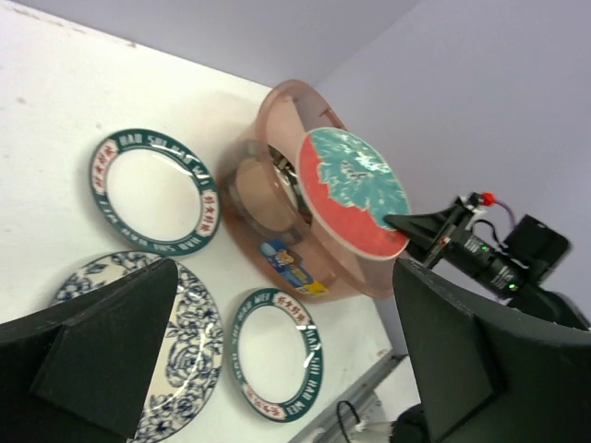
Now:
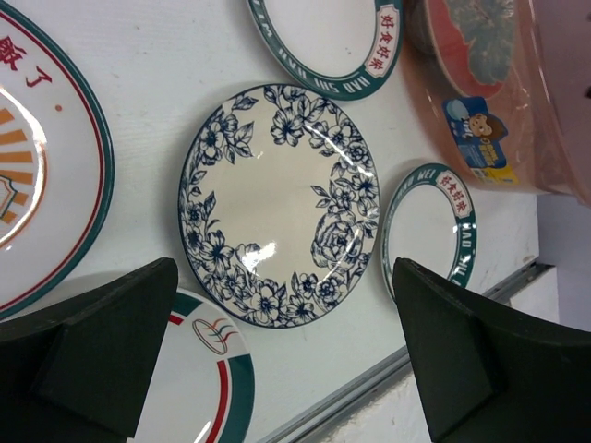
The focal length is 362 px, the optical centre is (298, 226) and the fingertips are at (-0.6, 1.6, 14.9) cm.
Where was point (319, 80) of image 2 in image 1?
[158, 245]
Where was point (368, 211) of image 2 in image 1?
[214, 333]
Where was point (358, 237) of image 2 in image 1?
[208, 356]
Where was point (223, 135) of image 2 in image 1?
[78, 293]
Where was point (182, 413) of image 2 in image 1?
out of view
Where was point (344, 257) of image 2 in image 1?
[198, 374]
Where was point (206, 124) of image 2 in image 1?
[62, 287]
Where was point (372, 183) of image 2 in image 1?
[213, 311]
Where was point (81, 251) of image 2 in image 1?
out of view
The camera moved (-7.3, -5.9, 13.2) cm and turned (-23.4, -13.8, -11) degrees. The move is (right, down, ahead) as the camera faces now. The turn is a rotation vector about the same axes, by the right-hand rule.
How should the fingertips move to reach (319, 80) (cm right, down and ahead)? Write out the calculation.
Same point in image 1: (158, 245)
Lens distortion: small
Corrected for the turn = (158, 245) rotated by (23.4, 13.8, 11) degrees = (259, 75)
Disparity in x = 259 - 319 = -60 px
Pixels from centre = 259 - 298 = -39 px
Depth = (focal length · move right - pixels from centre · move ahead) / disparity = (362 · (-7.3) - (-39) · 13.2) / (-60) = (-2642.6 - (-514.8)) / (-60) = -2127.8 / (-60) = 35.5 cm
Right of the camera = (x - centre x) · depth / focal length = (319 - 298) · 35.5 / 362 = 2.1 cm
Down from the camera = (y - centre y) · depth / focal length = (80 - 226) · 35.5 / 362 = -14.3 cm
Offset = (right, down, depth) - fingertips = (2.1, -14.3, 35.5) - (-0.6, 1.6, 14.9) = (2.7, -15.9, 20.6) cm
Between the fingers? no
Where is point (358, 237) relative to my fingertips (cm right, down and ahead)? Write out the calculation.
Same point in image 1: (208, 356)
Lens distortion: small
Corrected for the turn = (208, 356) rotated by (23.4, 13.8, 11) degrees = (292, 192)
Disparity in x = 292 - 358 = -66 px
Pixels from centre = 292 - 298 = -6 px
Depth = (focal length · move right - pixels from centre · move ahead) / disparity = (362 · (-7.3) - (-6) · 13.2) / (-66) = (-2642.6 - (-79.2)) / (-66) = -2563.4 / (-66) = 38.8 cm
Right of the camera = (x - centre x) · depth / focal length = (358 - 298) · 38.8 / 362 = 6.4 cm
Down from the camera = (y - centre y) · depth / focal length = (237 - 226) · 38.8 / 362 = 1.2 cm
Offset = (right, down, depth) - fingertips = (6.4, 1.2, 38.8) - (-0.6, 1.6, 14.9) = (7.0, -0.4, 23.9) cm
Between the fingers? no
